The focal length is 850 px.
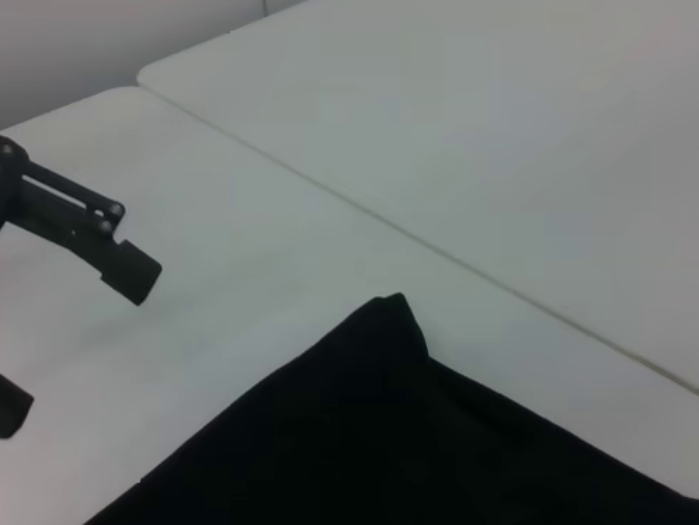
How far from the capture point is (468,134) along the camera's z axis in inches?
25.30

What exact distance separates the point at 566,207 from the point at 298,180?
18.8cm

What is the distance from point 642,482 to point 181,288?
28.4 cm

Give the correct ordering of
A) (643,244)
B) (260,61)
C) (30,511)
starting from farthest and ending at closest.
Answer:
1. (260,61)
2. (643,244)
3. (30,511)

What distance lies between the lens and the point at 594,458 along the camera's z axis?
0.39 metres

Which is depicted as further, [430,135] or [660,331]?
[430,135]

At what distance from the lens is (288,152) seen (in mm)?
648

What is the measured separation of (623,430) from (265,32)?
58.3cm

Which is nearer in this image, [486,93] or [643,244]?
[643,244]

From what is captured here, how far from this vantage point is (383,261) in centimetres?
52.4

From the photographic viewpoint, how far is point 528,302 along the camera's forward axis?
18.86 inches

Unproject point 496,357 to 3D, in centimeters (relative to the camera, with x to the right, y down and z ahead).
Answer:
(7.7, 5.0, 44.6)

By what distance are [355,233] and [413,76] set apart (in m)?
0.24

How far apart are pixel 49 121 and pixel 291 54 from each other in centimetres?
22.7

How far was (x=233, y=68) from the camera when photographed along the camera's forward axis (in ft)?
2.59

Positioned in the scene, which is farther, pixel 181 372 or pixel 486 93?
pixel 486 93

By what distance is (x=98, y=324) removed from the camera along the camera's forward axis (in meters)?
0.50

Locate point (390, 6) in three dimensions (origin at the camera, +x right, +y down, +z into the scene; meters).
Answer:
(0.042, -0.260, 0.874)

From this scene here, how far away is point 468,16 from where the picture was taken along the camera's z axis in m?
0.83

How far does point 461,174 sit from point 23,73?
1.434 ft

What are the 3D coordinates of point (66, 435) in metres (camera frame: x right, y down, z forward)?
(-0.143, 0.088, 0.428)

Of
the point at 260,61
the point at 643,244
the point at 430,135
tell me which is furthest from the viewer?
the point at 260,61

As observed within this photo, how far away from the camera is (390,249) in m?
0.53
